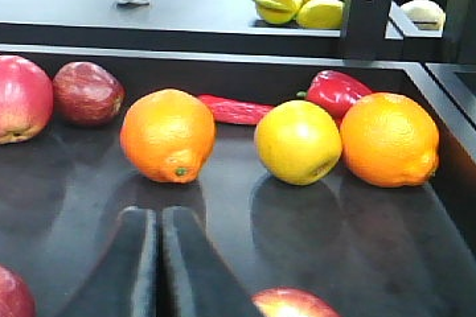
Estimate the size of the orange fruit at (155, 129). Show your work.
Real size ~ 8.8 cm
Edges: (126, 115), (208, 155)
Size in pixels = sqrt((208 - 126)**2 + (155 - 115)**2) = 91 px
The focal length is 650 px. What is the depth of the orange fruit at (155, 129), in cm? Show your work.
Distance = focal length * real size / size in pixels = 650 * 8.8 / 91 = 62.9 cm
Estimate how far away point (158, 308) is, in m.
0.101
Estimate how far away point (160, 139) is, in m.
0.606
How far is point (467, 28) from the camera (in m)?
0.769
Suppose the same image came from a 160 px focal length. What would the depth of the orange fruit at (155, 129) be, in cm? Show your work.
Distance = focal length * real size / size in pixels = 160 * 8.8 / 91 = 15.5 cm
